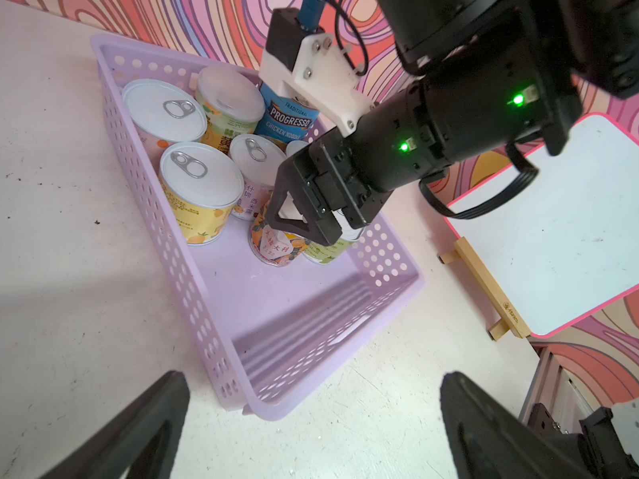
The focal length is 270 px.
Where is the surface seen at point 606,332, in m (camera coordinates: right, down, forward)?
(0.585, 0.177, 0.565)

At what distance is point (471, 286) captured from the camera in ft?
1.873

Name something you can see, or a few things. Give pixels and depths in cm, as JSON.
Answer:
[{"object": "lilac basket", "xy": [282, 316], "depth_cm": 28.9}, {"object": "wooden easel", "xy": [485, 285], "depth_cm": 50.6}, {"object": "tall blue Progresso can", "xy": [288, 117], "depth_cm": 32.6}, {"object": "orange-labelled can", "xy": [278, 248], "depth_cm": 28.8}]

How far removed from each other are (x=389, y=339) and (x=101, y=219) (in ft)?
1.137

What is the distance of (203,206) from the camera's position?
0.231 m

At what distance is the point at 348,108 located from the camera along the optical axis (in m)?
0.205

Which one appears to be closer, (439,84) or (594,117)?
(439,84)

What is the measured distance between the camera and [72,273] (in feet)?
0.675

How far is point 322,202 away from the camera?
0.209m

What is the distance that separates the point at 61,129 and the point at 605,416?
0.667m

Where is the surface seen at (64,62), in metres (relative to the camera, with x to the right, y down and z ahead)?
(-0.290, -0.188, 0.293)

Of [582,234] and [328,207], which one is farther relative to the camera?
[582,234]

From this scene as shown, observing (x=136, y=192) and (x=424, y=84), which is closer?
(x=424, y=84)

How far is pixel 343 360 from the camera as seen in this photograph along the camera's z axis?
209 millimetres

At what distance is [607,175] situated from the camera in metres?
0.485

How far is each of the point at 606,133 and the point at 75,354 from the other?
80.2 centimetres

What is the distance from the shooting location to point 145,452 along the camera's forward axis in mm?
79

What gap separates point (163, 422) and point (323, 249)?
259mm
